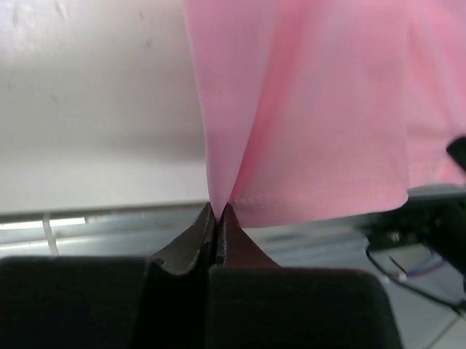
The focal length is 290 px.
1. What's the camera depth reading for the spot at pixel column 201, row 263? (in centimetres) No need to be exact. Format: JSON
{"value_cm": 7}
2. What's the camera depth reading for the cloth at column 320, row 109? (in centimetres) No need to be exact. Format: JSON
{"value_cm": 18}
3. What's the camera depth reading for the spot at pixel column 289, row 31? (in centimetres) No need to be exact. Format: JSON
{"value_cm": 16}
